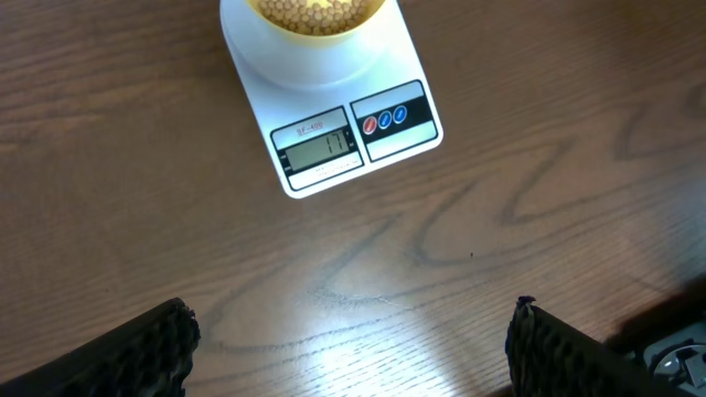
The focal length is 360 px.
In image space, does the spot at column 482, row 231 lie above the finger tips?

Yes

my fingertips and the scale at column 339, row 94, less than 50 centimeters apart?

Yes

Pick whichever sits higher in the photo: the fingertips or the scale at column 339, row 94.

The scale at column 339, row 94

